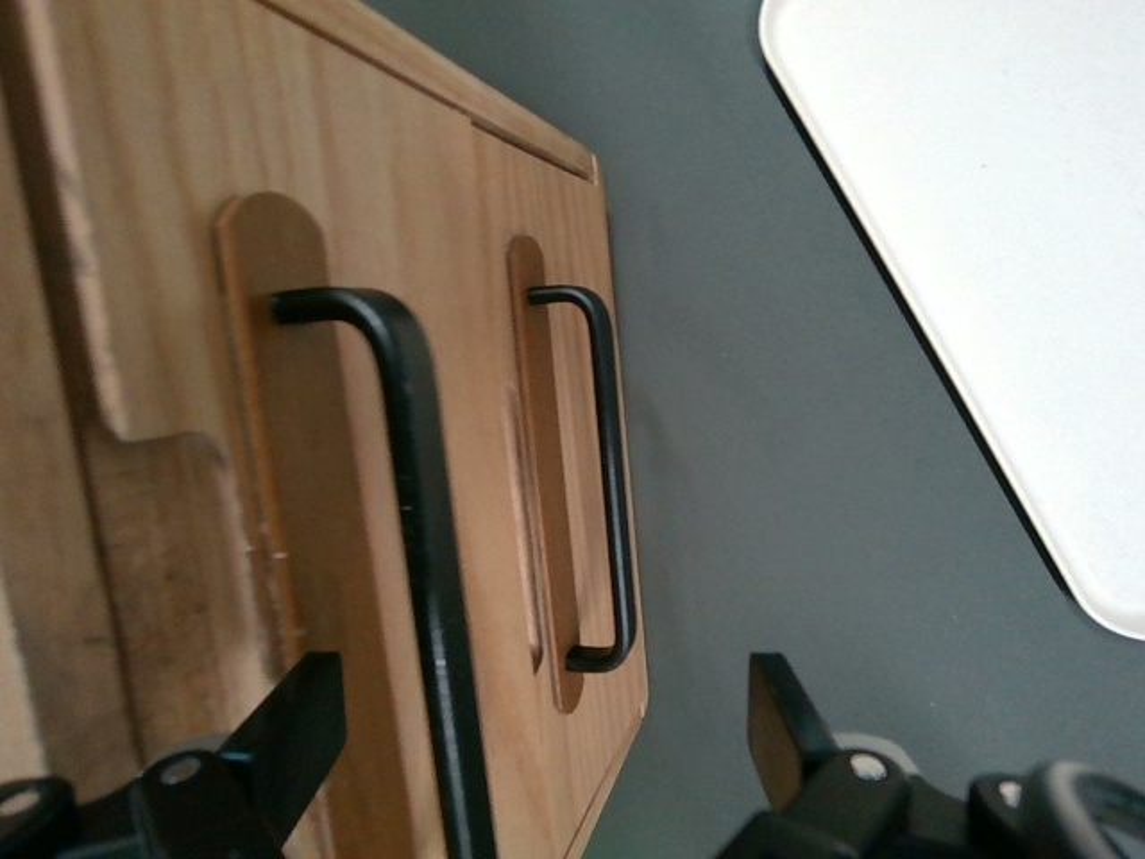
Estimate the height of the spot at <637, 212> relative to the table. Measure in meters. Roughly 0.000 metres
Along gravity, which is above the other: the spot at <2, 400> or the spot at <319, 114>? The spot at <2, 400>
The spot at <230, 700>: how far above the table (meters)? Roughly 0.307 metres
